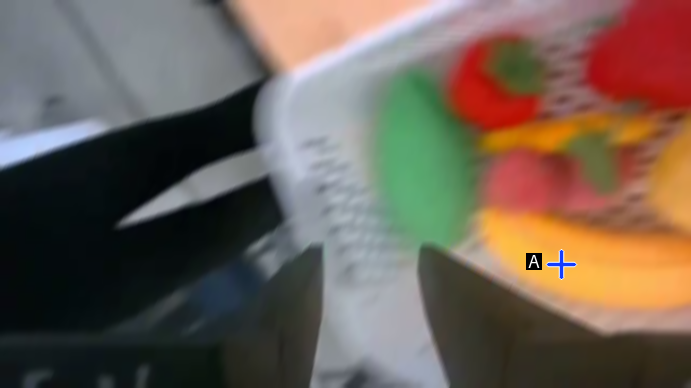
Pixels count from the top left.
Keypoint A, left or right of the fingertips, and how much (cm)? right 9.0
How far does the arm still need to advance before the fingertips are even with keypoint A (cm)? 4.3
